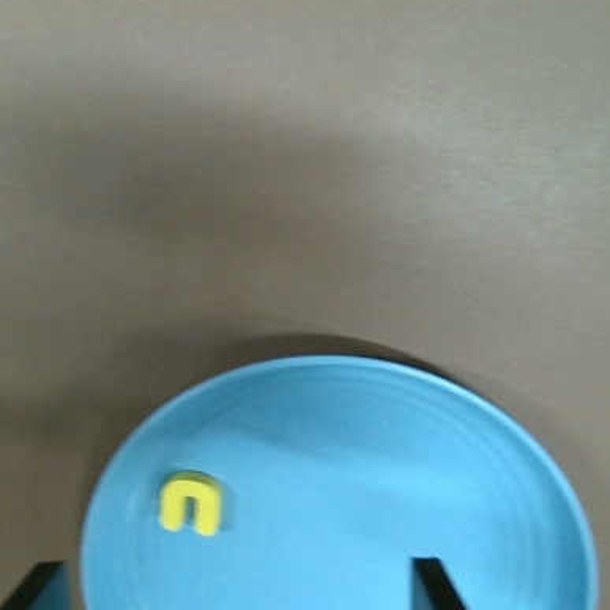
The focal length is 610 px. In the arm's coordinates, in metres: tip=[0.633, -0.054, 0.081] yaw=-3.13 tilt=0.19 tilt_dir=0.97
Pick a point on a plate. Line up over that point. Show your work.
Plate: at (404, 511)
Where the gripper would land: (274, 443)
Gap right in the picture: about 0.053 m
Gap up in the picture: about -0.029 m
Picture right, in the arm's axes = (cos(yaw), sin(yaw)) = (cos(-3.13), sin(-3.13)) = (-1.000, -0.012)
Picture up, in the arm's axes = (-sin(yaw), cos(yaw)) = (0.012, -1.000)
Move = gap right * picture right + gap up * picture up = 0.053 * (-1.000, -0.012) + (-0.029) * (0.012, -1.000) = (-0.053, 0.028) m
Goal = tip + move = (0.633, -0.054) + (-0.053, 0.028) = (0.580, -0.026) m
Length of the move = sqrt((-0.053)^2 + 0.028^2) = 0.060 m
Lined up before moving (within 0.02 m)? 0.060 >= 0.02, so no
